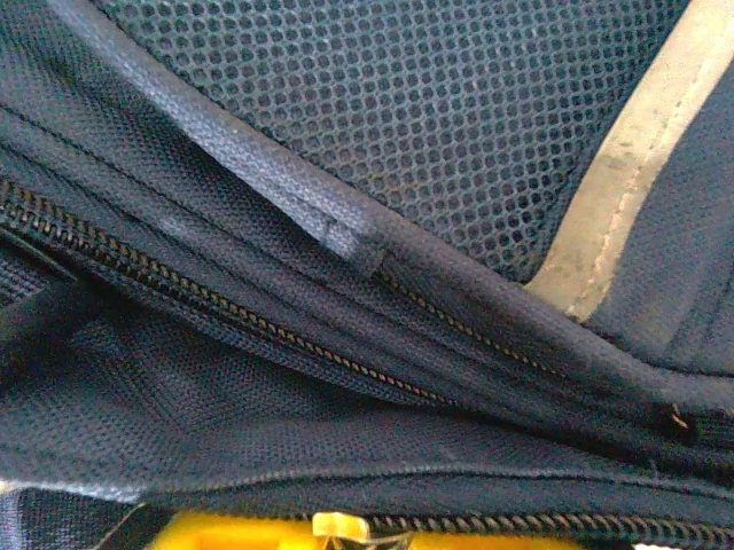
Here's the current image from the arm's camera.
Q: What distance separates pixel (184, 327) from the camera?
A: The camera is 3.4 in from pixel (184, 327).
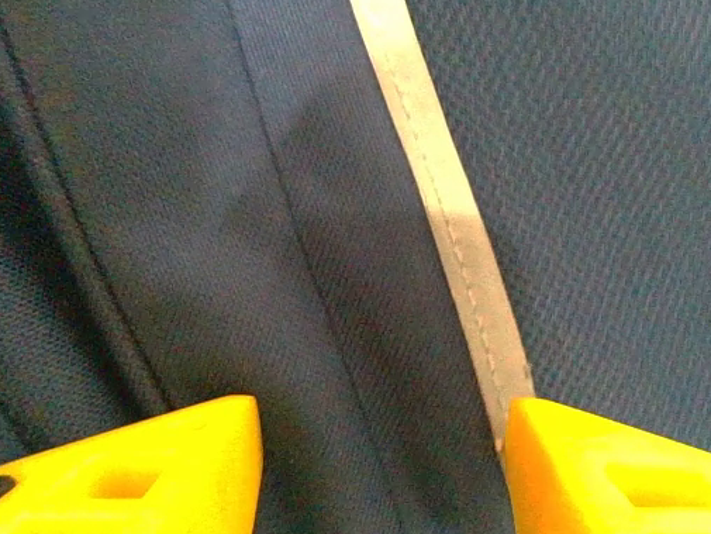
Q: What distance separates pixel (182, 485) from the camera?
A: The camera is 2.6 in from pixel (182, 485).
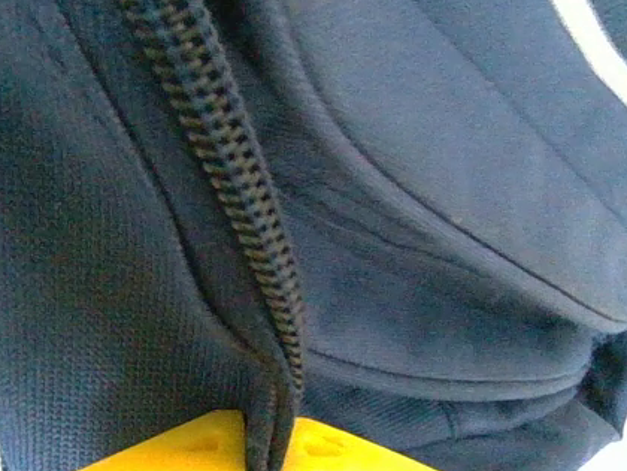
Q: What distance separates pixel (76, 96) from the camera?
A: The camera is 3.0 in from pixel (76, 96).
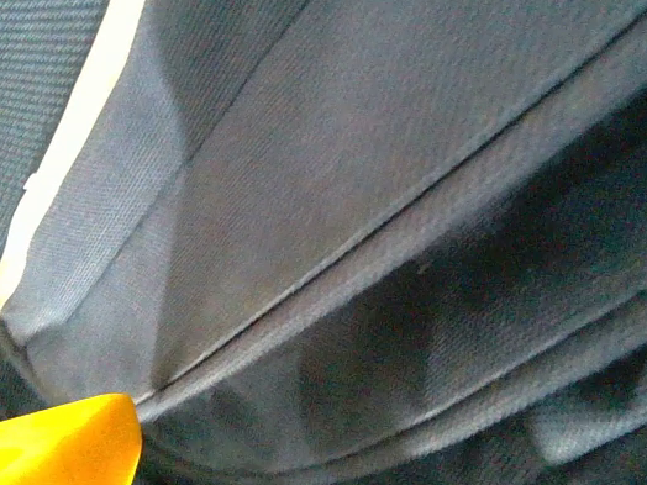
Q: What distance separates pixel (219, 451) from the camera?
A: The camera is 4.5 in from pixel (219, 451).
